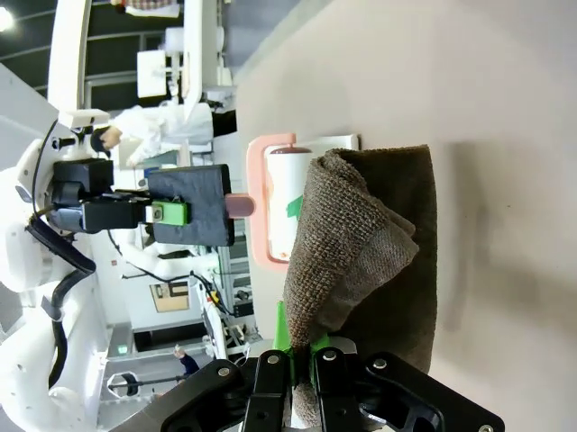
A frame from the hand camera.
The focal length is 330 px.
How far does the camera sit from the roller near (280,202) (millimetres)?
318 mm.

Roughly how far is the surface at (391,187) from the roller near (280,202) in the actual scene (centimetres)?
18.6 cm.

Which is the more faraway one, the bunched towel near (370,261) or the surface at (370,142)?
The surface at (370,142).

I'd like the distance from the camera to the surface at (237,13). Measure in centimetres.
300.1 cm.

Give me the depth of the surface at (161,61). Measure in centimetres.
390.7 cm.

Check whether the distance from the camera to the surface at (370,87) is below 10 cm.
No.

